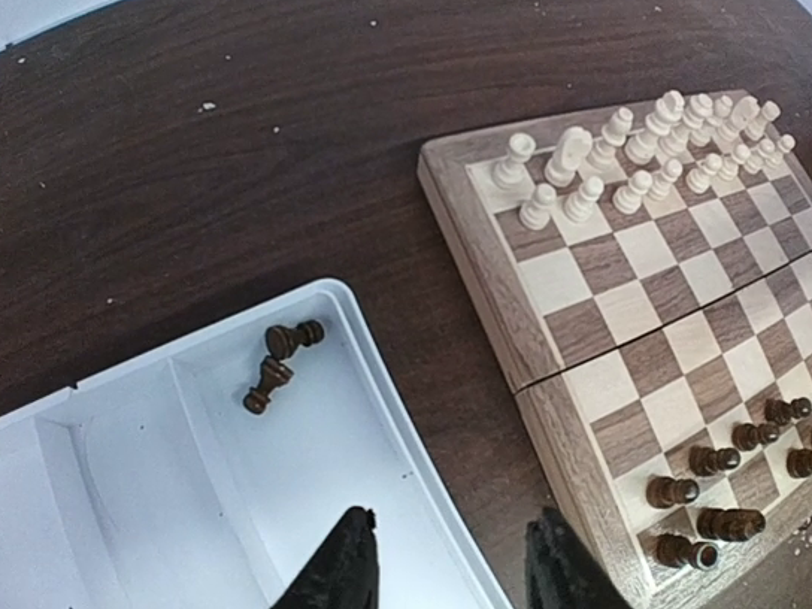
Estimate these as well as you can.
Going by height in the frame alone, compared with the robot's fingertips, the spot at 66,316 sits higher.
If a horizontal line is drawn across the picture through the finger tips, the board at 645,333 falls above it.
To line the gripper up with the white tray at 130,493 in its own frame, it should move 6.1 in left and 3.6 in down.
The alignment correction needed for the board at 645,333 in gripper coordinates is 3.9 in right and 1.7 in down.
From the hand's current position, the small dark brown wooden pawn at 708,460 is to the right.
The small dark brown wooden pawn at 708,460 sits 8.2 in from the camera.
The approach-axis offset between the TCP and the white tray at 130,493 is 2.7 in.
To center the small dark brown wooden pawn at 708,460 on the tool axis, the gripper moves 4.9 in right and 3.3 in down.
